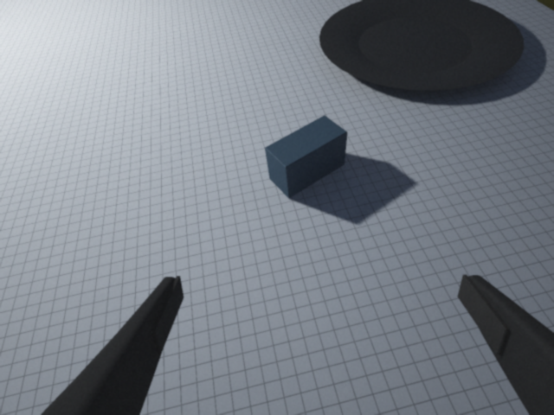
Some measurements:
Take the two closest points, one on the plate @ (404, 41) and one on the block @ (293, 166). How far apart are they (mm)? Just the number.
89

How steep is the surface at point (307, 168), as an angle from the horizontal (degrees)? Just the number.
90

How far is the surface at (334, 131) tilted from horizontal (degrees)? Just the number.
0

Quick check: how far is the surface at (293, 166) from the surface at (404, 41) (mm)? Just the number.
255

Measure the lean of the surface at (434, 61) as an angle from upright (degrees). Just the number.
90

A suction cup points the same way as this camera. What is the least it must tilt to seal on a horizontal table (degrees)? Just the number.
38

